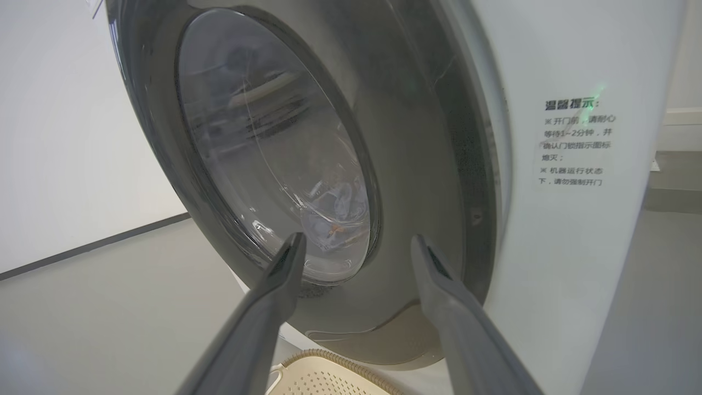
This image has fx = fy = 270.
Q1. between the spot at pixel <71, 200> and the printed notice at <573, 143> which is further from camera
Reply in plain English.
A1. It's the spot at pixel <71, 200>.

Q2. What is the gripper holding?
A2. Nothing

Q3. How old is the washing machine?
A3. Can't tell from the photo

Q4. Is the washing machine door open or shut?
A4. The washing machine door appears to be shut.

